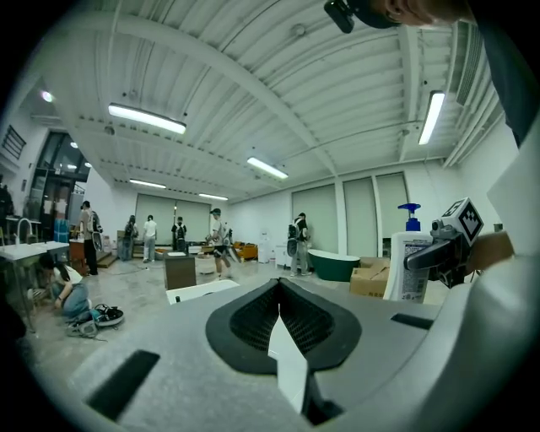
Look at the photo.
1. Tell me the distance from the viewpoint to point 369,159.
[A] 8.5 ft
[B] 18.4 ft
A
2. Need the farther of point 374,287 and point 303,206 from the camera.
[A] point 303,206
[B] point 374,287
A
3. Tell me if point 319,186 is farther away than point 260,140.
[A] No
[B] Yes
B
4. how about point 258,171, is it farther than 6 ft from the camera
[A] Yes
[B] No
A
